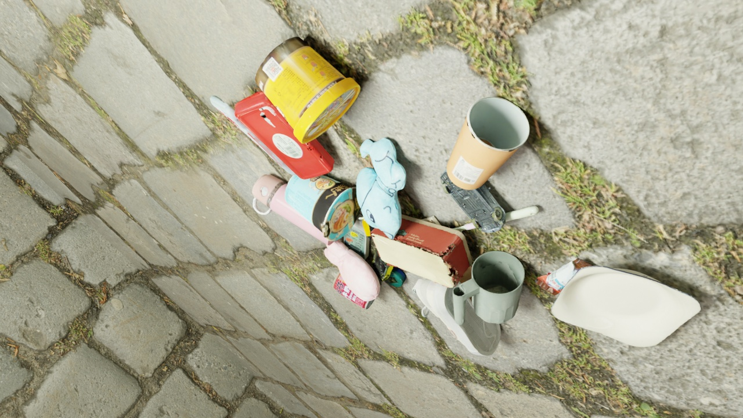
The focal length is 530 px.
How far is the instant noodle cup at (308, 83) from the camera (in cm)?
77.5
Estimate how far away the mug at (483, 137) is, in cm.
69.4
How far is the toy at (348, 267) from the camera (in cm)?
112.7
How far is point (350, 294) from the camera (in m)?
1.178
